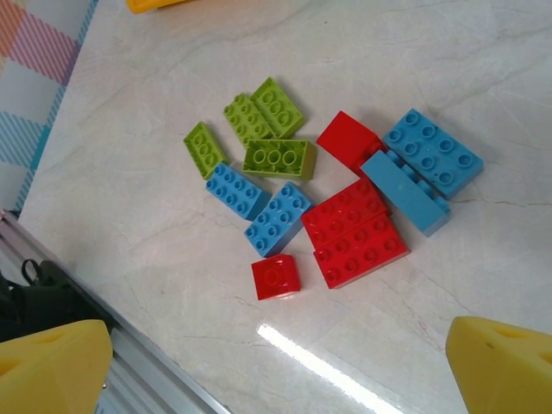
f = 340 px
The surface at column 191, row 387: more than 100 millimetres from the lens or not?

yes

The loose legos at column 349, row 233: more than 120 millimetres from the lens or not?

yes

The surface at column 461, row 268: more than 400 millimetres from the lens or not?

no

The surface at column 260, row 83: more than 170 millimetres from the lens or not?

yes

The surface at column 396, row 42: more than 500 millimetres from the lens or not?

no

The surface at column 202, row 290: more than 600 millimetres from the lens or not?

no

